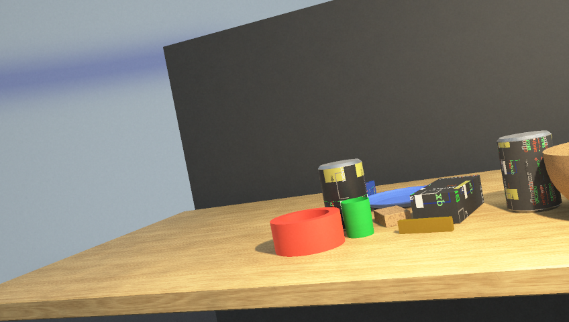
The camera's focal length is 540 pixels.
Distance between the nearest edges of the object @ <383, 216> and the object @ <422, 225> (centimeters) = 5.1
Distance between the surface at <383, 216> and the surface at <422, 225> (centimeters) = 9.3
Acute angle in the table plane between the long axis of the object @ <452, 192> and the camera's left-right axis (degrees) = 56
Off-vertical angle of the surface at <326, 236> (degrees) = 0
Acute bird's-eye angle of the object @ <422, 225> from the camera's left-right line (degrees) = 32
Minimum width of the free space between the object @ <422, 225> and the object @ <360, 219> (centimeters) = 4.5
